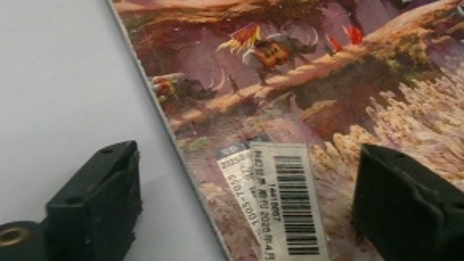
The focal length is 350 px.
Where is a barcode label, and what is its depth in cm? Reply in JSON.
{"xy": [292, 237], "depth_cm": 10.5}
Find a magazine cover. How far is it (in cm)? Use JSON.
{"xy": [313, 54], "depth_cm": 14.4}
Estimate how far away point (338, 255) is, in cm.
10.4
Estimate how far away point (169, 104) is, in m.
0.124
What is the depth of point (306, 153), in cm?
12.2
